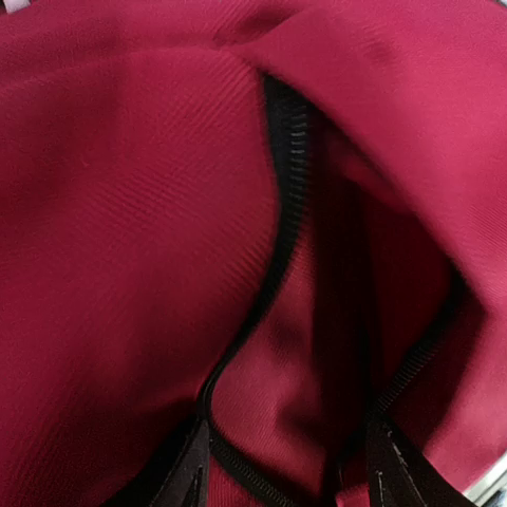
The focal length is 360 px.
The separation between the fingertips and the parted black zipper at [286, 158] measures 74 mm.
